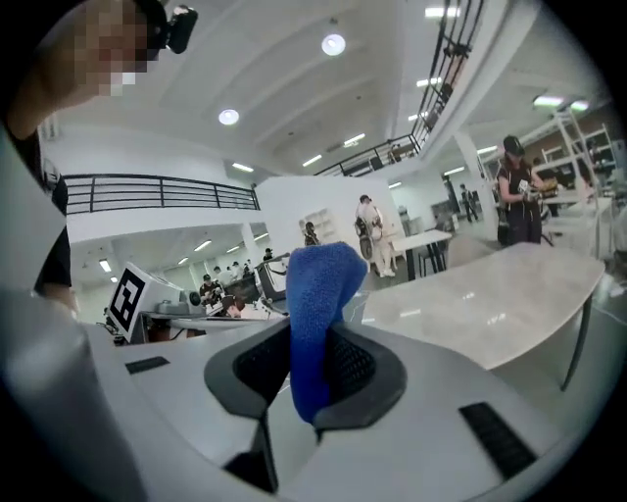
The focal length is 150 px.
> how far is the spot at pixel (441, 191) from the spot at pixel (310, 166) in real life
About 6.91 m.
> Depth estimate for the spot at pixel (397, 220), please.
Around 3.42 m.
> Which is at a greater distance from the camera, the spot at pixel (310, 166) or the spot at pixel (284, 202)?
The spot at pixel (310, 166) is further.
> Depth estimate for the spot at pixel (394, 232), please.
About 3.30 m from the camera.
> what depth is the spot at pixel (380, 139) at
About 6.64 m from the camera.
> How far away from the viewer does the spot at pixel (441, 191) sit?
It's 4.73 m away.
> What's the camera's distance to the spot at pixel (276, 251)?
It's 4.77 m away.
